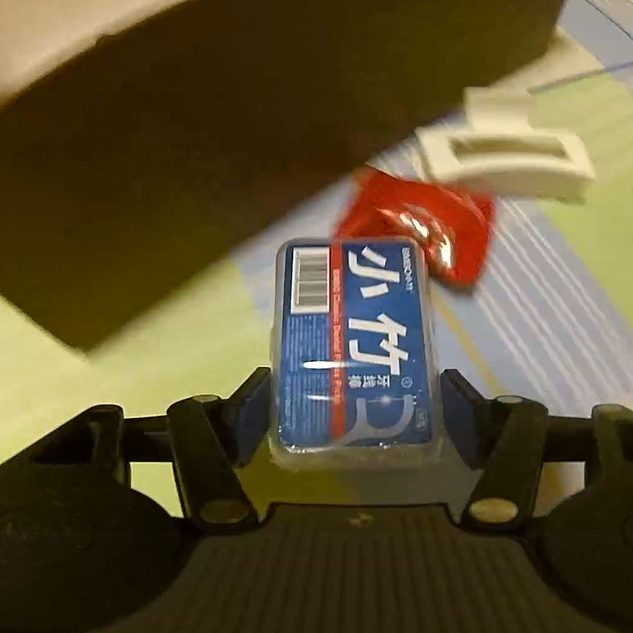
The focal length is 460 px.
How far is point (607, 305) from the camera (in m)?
0.197
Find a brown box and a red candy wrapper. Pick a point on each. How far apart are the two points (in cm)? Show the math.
Brown box: at (91, 168), depth ≈ 11.5 cm
Red candy wrapper: at (448, 221), depth ≈ 18.5 cm
Difference in the image plane ≈ 11.4 cm
Depth difference = 18.5 - 11.5 = 7.0 cm
Total distance = sqrt(difference in the image plane^2 + depth difference^2) = sqrt(11.4^2 + 7.0^2) = 13.4 cm
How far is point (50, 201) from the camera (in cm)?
11.1
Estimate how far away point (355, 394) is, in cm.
13.1
